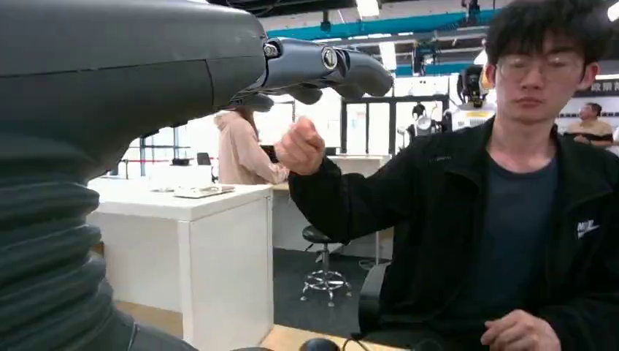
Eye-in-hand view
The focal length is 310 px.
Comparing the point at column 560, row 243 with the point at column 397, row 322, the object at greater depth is the point at column 397, row 322.
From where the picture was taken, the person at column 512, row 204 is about fifty-eight centimetres away.
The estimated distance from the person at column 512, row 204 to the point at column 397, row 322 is thirty-three centimetres.
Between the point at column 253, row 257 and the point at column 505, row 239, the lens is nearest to the point at column 253, row 257.
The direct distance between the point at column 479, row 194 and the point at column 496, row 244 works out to ten centimetres.
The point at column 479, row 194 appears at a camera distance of fifty-nine centimetres.
